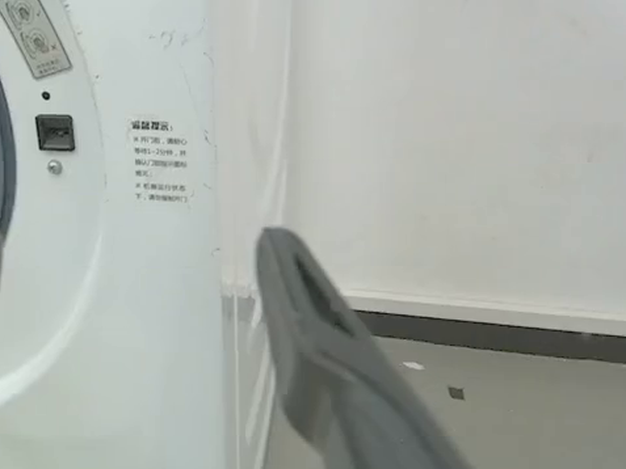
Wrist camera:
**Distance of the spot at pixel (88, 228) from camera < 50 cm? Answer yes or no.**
Yes.

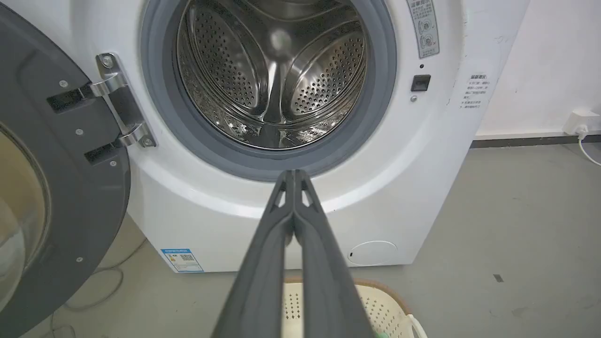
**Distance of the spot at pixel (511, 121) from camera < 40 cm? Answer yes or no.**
No.

